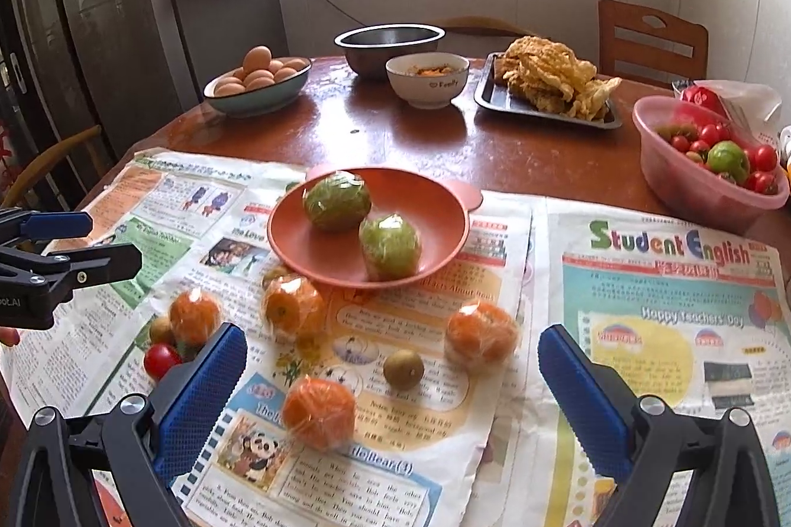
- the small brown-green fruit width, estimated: 2.3 centimetres.
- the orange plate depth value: 28.5 centimetres.
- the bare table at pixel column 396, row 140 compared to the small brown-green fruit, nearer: The small brown-green fruit.
